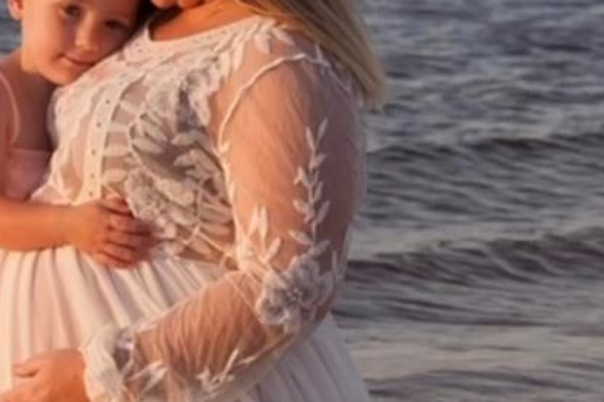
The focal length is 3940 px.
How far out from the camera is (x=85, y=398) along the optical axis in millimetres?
5428

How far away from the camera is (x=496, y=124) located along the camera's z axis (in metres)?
21.2

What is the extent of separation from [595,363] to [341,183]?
7.43 meters

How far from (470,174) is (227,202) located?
13360 millimetres

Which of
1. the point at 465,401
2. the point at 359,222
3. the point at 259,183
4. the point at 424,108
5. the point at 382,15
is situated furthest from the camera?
the point at 382,15

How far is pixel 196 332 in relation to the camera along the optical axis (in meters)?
5.39

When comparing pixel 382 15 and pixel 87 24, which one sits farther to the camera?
pixel 382 15

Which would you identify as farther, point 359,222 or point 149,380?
point 359,222

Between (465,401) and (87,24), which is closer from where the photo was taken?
(87,24)

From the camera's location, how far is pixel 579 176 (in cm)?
1896

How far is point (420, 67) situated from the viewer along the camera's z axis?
25.4 metres

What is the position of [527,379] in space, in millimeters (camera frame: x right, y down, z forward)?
(705, 559, 12377)

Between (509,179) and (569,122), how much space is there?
10.5 ft

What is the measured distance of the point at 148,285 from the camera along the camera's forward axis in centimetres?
554

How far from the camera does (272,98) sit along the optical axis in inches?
211

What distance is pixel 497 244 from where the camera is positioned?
15.9 meters

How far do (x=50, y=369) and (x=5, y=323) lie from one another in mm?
194

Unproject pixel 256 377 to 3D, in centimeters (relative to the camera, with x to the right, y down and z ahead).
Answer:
(-6, 25, 547)

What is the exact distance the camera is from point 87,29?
228 inches

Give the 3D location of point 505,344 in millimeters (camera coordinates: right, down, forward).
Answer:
(676, 477, 13133)

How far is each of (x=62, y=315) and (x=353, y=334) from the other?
25.4 feet

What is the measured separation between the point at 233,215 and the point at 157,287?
155mm

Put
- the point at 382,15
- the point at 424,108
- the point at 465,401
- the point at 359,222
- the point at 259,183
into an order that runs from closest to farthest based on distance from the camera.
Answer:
the point at 259,183 → the point at 465,401 → the point at 359,222 → the point at 424,108 → the point at 382,15
